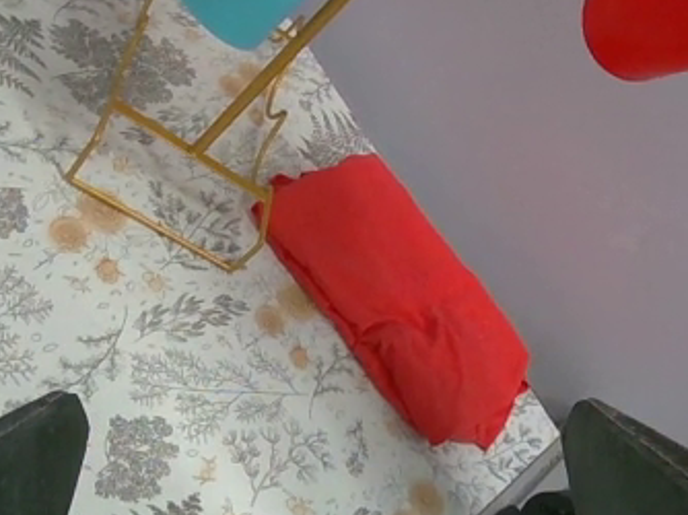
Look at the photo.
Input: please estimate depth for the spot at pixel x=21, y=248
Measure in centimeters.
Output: 55.5 centimeters
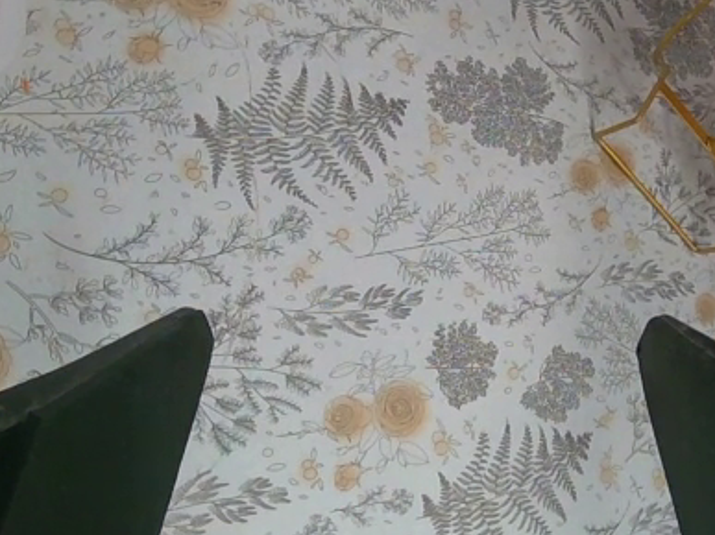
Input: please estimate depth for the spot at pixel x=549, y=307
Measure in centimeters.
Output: 56.2 centimeters
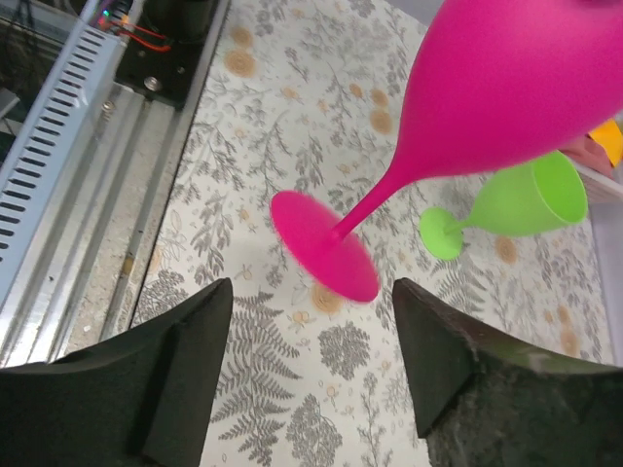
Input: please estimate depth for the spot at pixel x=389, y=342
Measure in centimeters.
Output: 42.9 centimeters
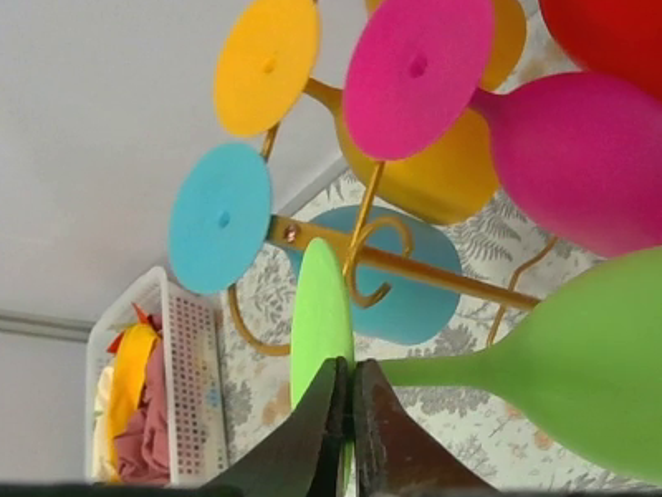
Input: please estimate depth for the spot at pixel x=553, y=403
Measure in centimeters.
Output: 17.9 centimeters
